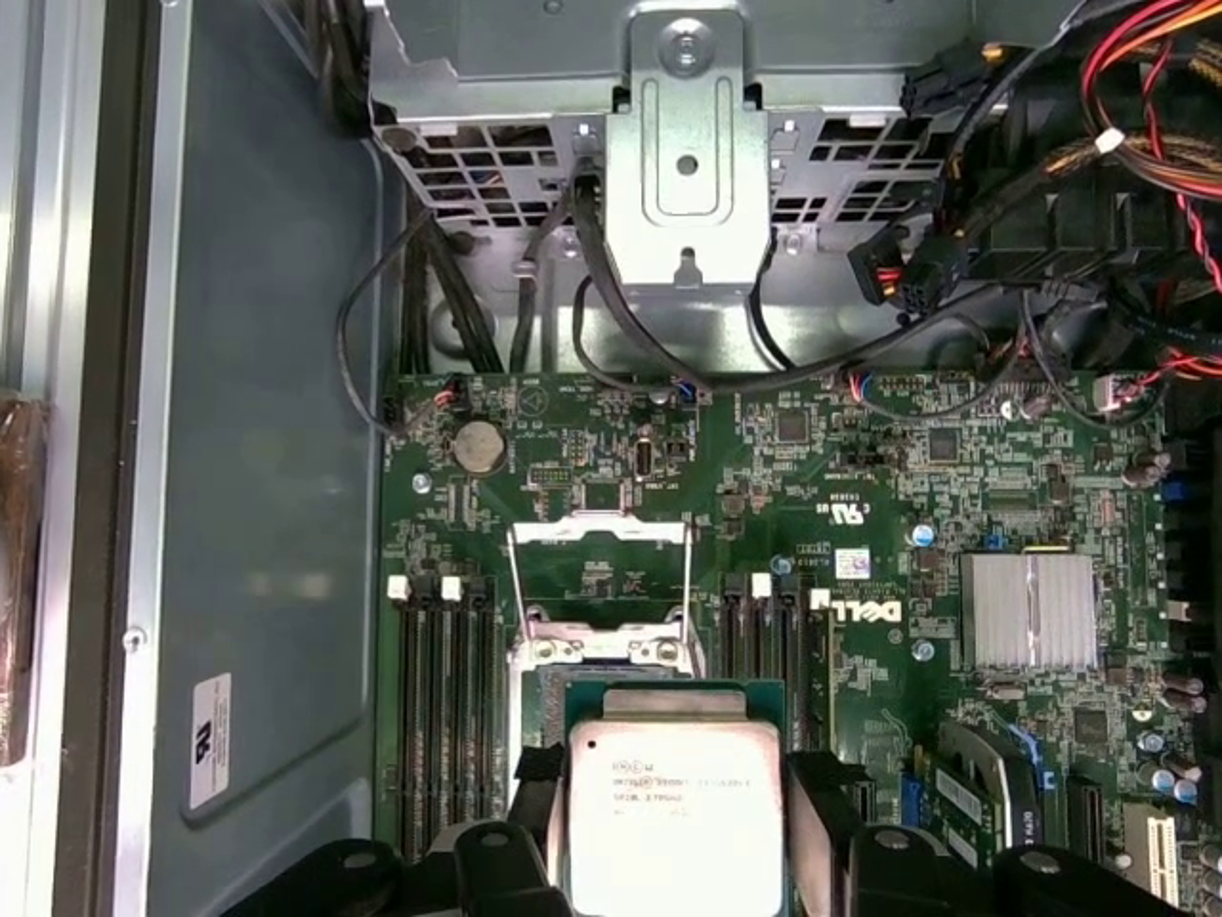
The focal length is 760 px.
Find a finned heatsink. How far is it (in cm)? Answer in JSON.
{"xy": [1032, 608], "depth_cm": 27.6}
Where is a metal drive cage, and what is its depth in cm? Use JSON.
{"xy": [678, 134], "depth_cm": 22.2}
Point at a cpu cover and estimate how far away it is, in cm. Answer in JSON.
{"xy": [646, 532], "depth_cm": 29.5}
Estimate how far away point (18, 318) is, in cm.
33.3
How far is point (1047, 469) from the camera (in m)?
0.29
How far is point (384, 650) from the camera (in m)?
0.30
